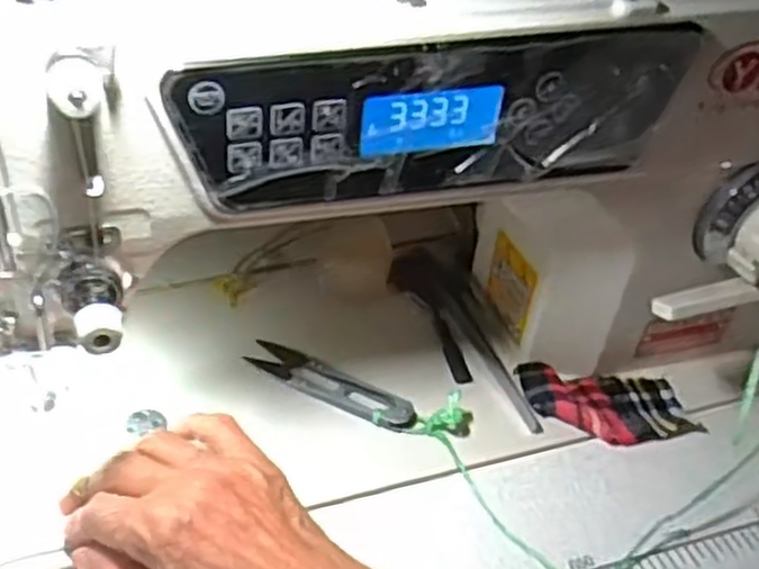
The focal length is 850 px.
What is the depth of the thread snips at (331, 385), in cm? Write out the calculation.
Opposite edges: (257, 344), (418, 417)
Actual size ≈ 9.5 cm
Size in the image = √((418 - 257)² + (417 - 344)²) = 177 px
Depth = focal length · actual size / size in the image = 850 · 9.5 / 177 = 45.6 cm
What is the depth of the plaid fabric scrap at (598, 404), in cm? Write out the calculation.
Opposite edges: (527, 401), (700, 424)
Actual size ≈ 9.3 cm
Size in the image = √((700 - 527)² + (424 - 401)²) = 175 px
Depth = focal length · actual size / size in the image = 850 · 9.3 / 175 = 45.2 cm
